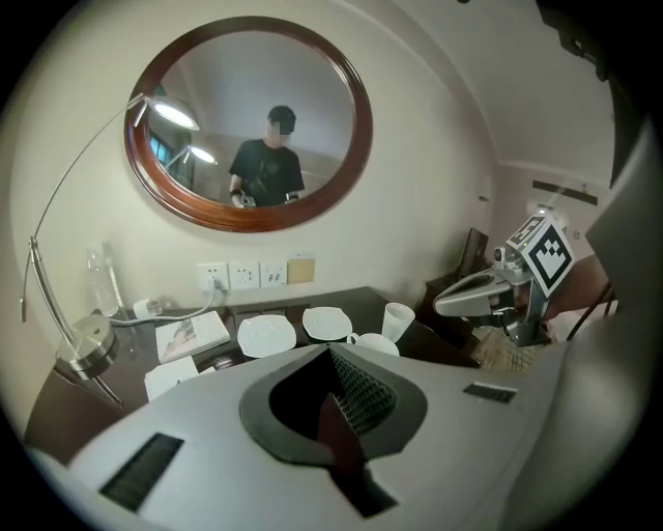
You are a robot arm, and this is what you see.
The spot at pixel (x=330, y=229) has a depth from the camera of 56.5 centimeters.
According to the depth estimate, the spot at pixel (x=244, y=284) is 46.6 centimeters from the camera.
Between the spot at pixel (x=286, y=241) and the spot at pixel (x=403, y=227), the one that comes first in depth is the spot at pixel (x=286, y=241).
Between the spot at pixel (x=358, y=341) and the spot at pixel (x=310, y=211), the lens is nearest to the spot at pixel (x=358, y=341).
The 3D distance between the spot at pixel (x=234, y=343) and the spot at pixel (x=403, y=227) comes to 85.7 centimeters.
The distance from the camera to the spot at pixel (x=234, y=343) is 32.2 centimeters.
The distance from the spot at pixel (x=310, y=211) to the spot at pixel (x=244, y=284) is 31.4 centimeters.
